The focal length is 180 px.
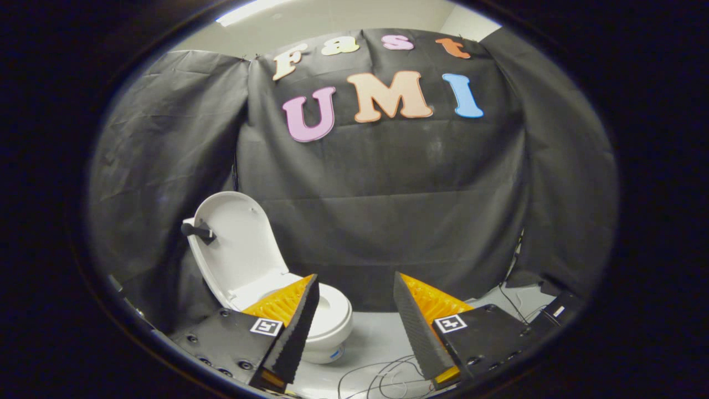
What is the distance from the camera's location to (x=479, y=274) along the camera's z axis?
0.75m

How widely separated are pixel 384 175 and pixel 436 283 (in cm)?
66.7

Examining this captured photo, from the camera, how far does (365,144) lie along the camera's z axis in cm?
72.3

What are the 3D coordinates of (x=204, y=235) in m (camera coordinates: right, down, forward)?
(-0.511, 0.108, 0.430)

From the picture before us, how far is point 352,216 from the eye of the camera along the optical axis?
794 millimetres

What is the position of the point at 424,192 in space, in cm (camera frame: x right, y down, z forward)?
(27.2, -7.1, 72.8)

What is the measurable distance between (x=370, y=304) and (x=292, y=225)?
652 mm

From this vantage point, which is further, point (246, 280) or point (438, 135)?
point (438, 135)

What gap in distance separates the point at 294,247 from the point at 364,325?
0.59m

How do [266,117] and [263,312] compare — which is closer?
[263,312]

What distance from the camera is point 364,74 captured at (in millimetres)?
622

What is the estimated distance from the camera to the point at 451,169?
689 millimetres

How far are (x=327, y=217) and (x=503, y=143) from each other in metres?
0.95

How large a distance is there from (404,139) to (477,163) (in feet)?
1.15

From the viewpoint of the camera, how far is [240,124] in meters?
0.79

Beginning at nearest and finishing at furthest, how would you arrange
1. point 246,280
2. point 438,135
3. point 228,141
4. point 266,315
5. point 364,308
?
point 266,315 < point 246,280 < point 438,135 < point 228,141 < point 364,308

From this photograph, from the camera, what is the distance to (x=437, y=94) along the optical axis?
1.998 feet

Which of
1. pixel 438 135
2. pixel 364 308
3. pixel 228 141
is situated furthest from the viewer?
pixel 364 308

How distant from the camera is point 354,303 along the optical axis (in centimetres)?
89.5

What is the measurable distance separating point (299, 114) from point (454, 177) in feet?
2.60

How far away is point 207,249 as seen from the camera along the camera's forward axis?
17.52 inches

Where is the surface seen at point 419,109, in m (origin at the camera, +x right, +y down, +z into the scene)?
(0.254, -0.474, 0.638)
